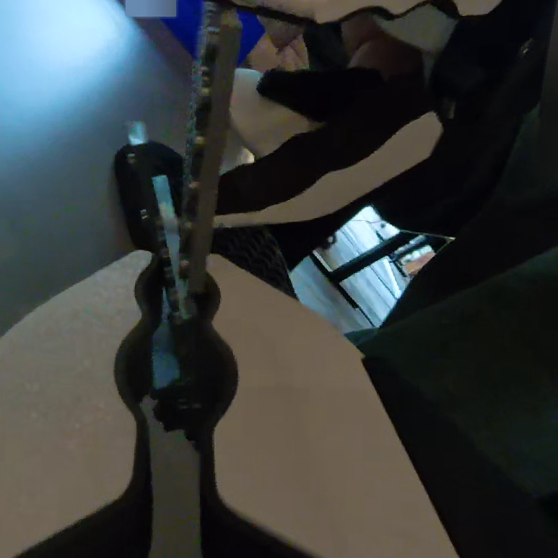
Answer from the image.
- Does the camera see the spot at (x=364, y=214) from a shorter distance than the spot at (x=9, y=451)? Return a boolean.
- false
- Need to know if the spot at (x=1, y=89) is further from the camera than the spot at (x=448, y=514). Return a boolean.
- true
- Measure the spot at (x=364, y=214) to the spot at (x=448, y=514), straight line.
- 160.0 inches
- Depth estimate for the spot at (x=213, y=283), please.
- 4.5 inches
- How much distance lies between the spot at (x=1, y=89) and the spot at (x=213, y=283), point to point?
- 9.1 inches
